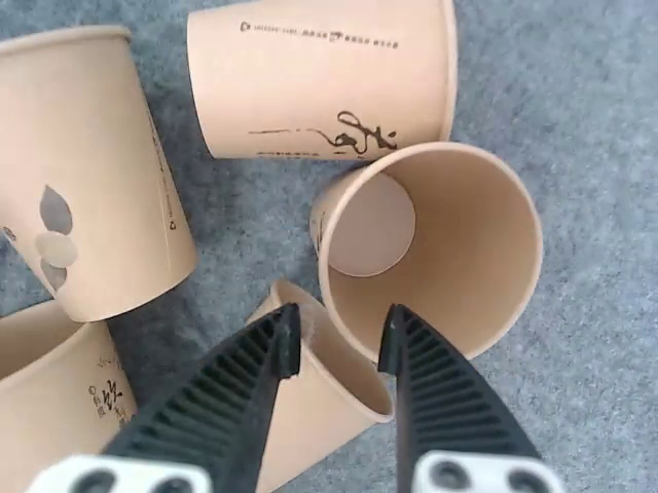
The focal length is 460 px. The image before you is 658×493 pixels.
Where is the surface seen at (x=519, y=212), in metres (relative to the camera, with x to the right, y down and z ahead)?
(0.061, -0.012, 0.157)

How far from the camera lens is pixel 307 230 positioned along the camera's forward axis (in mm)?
224

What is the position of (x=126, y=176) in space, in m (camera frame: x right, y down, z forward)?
(-0.069, -0.023, 0.152)

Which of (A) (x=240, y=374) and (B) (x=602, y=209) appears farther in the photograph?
(B) (x=602, y=209)

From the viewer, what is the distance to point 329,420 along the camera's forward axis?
17.0 cm

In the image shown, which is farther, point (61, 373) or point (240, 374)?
point (61, 373)

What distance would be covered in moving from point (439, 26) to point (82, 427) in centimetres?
18.0

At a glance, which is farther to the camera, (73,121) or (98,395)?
(98,395)

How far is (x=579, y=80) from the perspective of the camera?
0.242 metres

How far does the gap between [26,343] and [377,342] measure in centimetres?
15.3

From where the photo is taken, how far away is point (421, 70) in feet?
0.497

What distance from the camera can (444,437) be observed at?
0.280 ft

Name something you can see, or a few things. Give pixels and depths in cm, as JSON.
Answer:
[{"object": "open-mouthed cup", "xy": [432, 247], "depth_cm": 21.7}]

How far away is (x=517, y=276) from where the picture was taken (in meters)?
0.164

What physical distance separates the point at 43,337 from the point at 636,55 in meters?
0.323

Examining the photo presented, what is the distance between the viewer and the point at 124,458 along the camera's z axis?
0.250ft

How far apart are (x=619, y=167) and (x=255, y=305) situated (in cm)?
21.0

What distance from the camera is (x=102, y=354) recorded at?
0.167 m
